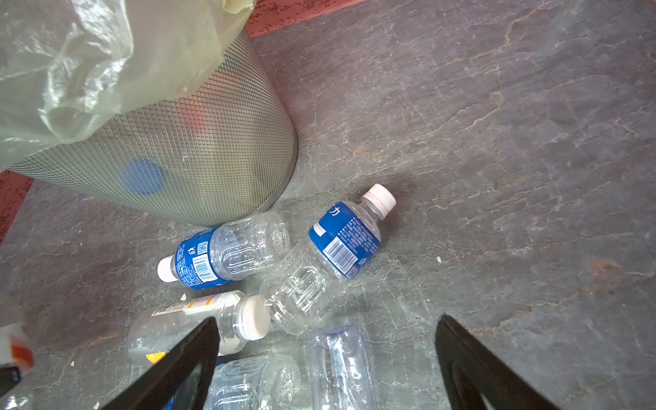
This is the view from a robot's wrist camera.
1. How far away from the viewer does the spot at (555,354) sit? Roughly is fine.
Roughly 19 cm from the viewpoint.
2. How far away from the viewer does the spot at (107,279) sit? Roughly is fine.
Roughly 36 cm from the viewpoint.
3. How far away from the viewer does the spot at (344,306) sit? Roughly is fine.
Roughly 25 cm from the viewpoint.
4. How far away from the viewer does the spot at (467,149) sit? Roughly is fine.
Roughly 27 cm from the viewpoint.
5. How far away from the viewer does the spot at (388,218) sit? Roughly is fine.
Roughly 27 cm from the viewpoint.
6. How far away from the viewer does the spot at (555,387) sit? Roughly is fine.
Roughly 19 cm from the viewpoint.
